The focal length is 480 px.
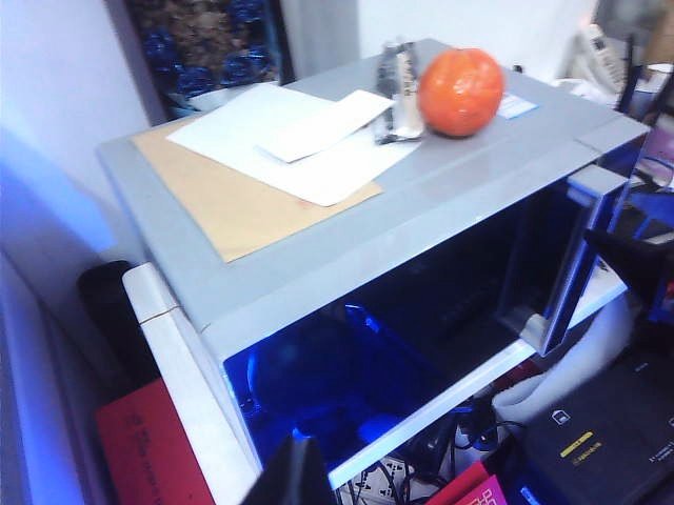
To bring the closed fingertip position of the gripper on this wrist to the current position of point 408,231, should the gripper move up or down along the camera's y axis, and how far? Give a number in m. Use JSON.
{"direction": "up", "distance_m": 0.054}

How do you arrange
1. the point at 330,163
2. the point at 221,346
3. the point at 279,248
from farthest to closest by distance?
the point at 330,163
the point at 279,248
the point at 221,346

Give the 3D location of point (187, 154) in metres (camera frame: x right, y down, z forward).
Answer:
(-0.150, -0.094, 0.454)

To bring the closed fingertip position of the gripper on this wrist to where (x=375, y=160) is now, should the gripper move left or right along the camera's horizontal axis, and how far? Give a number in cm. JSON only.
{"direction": "right", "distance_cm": 3.6}

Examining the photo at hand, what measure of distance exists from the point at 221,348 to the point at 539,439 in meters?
0.640

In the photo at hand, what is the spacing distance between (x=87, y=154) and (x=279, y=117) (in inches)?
18.64

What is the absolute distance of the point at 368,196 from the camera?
393 millimetres

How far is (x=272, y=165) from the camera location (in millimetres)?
431

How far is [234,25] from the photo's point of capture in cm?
67.3

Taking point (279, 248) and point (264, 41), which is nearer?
point (279, 248)

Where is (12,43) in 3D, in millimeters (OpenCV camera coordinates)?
(-464, -293, 662)

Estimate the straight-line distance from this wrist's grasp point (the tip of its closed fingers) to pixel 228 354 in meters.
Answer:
0.206

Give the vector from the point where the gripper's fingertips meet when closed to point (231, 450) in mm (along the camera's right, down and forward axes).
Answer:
(-118, 180, 435)

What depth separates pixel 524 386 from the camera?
0.836 meters

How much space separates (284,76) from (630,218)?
0.552 metres

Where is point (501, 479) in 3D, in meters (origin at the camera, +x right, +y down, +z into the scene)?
(0.267, 0.387, 0.824)

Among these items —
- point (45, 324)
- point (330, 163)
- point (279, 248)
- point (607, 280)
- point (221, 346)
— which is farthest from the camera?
point (45, 324)

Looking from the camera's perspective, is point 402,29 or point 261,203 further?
point 402,29

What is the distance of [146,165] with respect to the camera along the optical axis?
0.447m

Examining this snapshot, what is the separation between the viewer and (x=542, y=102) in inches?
19.52

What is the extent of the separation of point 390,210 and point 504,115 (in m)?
0.192

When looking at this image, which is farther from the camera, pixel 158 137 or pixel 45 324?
pixel 45 324

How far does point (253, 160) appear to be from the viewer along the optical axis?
0.438 m

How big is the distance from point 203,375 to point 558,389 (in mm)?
602

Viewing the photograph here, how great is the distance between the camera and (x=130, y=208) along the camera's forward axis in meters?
0.404

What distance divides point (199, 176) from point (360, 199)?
14.9cm

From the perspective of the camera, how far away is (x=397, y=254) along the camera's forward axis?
34.4 centimetres
